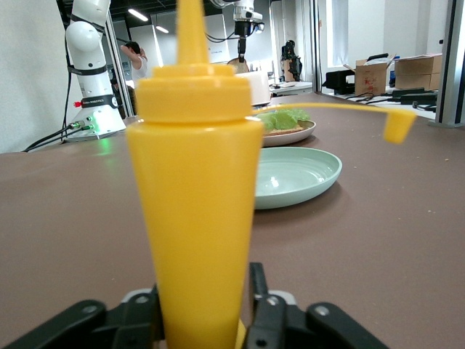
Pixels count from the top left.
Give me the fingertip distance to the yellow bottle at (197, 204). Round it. 0.10 m.
